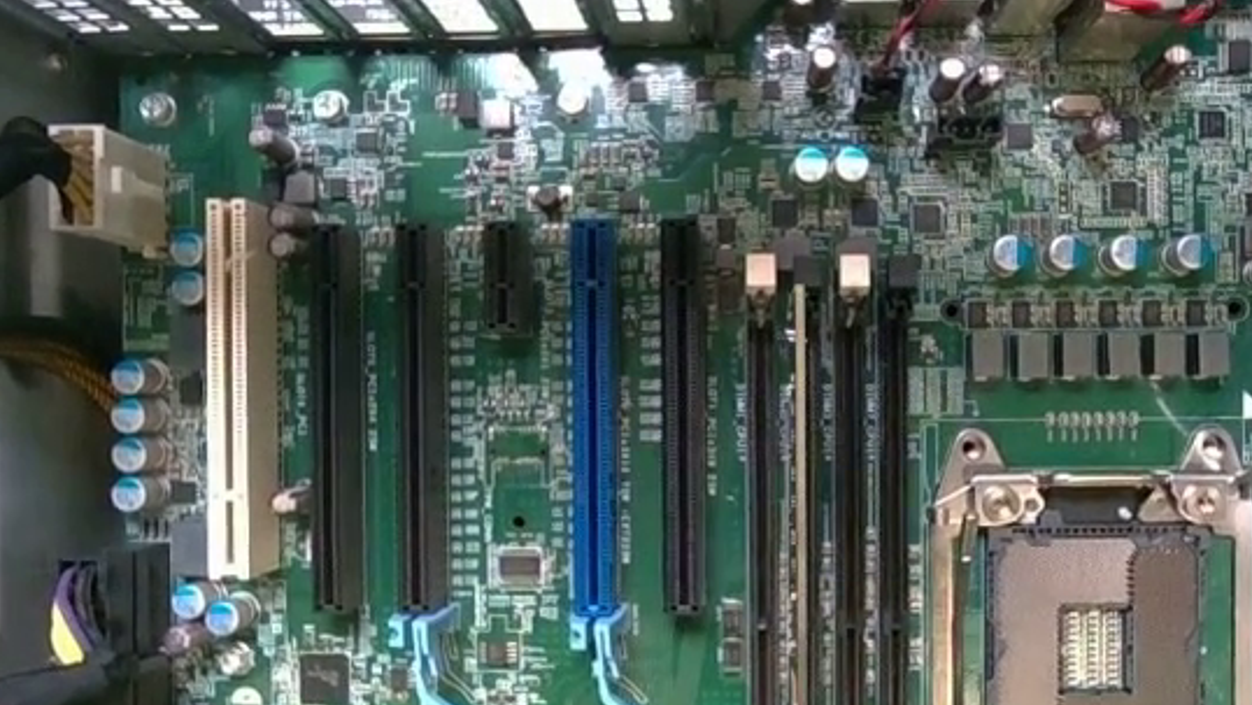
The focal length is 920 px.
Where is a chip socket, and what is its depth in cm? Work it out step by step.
Location: (1092, 606)
Endpoints: (987, 650), (1197, 650)
Size in the image = 1197 − 987 = 210 px
Actual size ≈ 4.9 cm
Distance = focal length × actual size / size in the image = 920 × 4.9 / 210 = 21.5 cm
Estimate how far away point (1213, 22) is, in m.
0.213
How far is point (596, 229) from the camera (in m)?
0.208
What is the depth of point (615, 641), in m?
0.213
